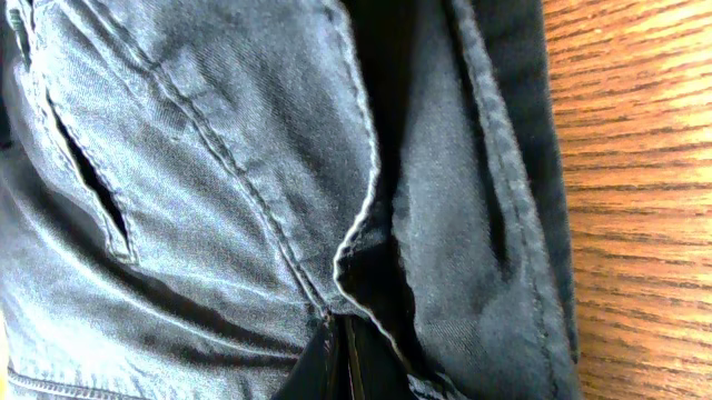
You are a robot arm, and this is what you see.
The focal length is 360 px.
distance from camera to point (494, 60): 6.3 cm
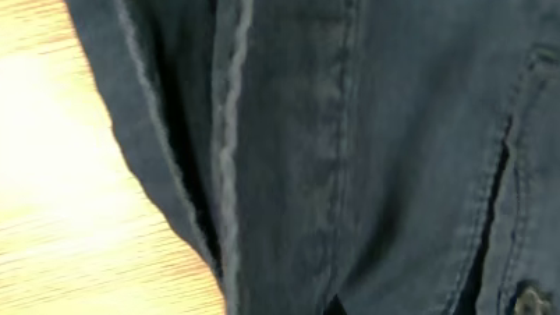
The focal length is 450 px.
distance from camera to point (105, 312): 20.0 cm
